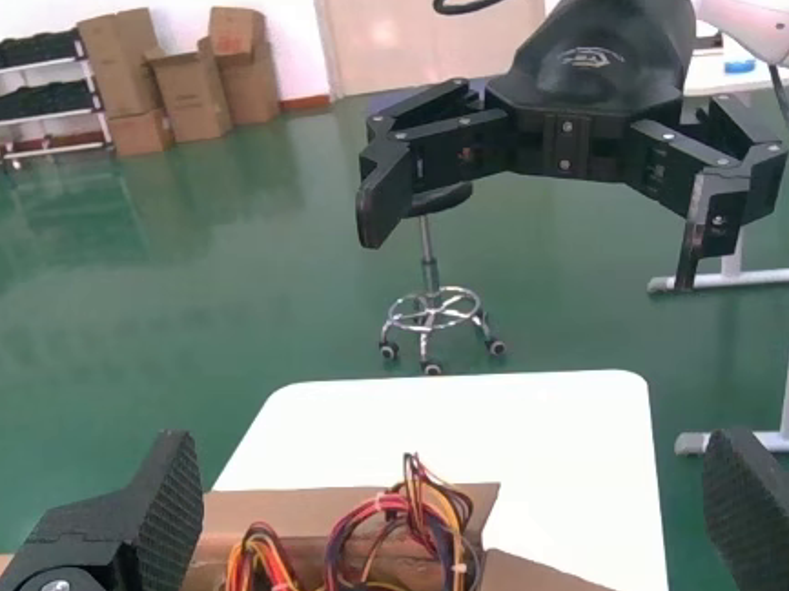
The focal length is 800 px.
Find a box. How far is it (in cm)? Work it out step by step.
Location: (190, 88)
Opposite edges: (163, 101), (220, 82)
Apparent span = √((220 - 163)² + (101 - 82)²) = 60 px
Physical span ≈ 38.7 cm
Depth = focal length · physical span / apparent span = 800 · 38.7 / 60 = 516.0 cm
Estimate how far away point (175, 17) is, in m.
5.02
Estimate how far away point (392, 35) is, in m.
5.24
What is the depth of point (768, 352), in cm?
226.3
